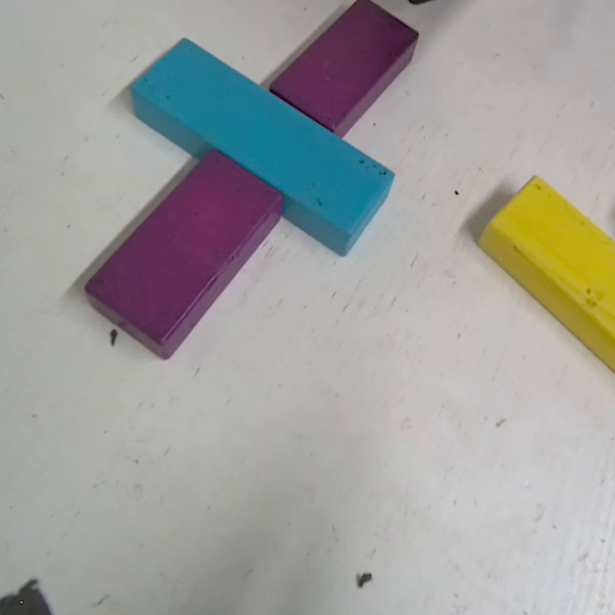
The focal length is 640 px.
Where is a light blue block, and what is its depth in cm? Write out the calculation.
Position in the image: (200, 99)
Opposite edges: (150, 70), (372, 218)
Size in pixels = sqrt((372 - 150)^2 + (218 - 70)^2) = 267 px
Physical size ≈ 9.0 cm
Depth = focal length * physical size / size in pixels = 640 * 9.0 / 267 = 21.6 cm
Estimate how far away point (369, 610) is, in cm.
16.9
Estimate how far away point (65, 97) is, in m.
0.23
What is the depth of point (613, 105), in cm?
26.6
